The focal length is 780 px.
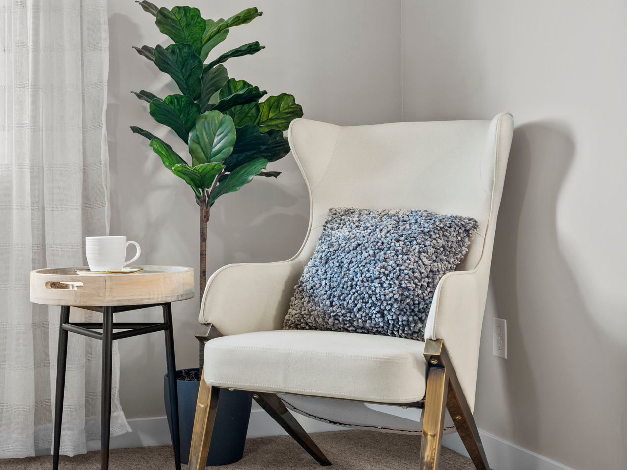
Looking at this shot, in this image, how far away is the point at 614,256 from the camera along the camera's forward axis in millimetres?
1871

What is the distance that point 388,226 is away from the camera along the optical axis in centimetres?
208

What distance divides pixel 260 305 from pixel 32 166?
2.77ft

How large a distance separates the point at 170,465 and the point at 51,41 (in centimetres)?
133

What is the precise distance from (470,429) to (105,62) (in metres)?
1.53

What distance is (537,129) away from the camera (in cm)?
213

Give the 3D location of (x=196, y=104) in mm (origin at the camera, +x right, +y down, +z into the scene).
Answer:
(-354, -396, 2332)

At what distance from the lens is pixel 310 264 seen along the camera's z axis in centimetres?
215

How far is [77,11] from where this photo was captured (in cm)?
237

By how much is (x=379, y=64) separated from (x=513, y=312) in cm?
111

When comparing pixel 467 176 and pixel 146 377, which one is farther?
pixel 146 377

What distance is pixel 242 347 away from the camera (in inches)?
69.9

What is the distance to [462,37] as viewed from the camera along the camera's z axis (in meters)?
2.51

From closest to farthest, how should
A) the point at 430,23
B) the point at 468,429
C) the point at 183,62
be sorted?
the point at 468,429 < the point at 183,62 < the point at 430,23

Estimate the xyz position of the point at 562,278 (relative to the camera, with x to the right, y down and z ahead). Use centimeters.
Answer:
(66, 11, 205)

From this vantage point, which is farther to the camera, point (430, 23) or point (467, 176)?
point (430, 23)

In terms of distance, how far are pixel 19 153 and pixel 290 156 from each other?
0.92m

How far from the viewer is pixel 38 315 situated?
2.35 m

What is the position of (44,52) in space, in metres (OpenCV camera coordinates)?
(-0.82, -0.55, 2.33)

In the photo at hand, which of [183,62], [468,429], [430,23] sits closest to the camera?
[468,429]

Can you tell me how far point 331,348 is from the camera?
68.2 inches

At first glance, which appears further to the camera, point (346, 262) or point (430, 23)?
point (430, 23)

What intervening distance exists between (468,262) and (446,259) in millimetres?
100
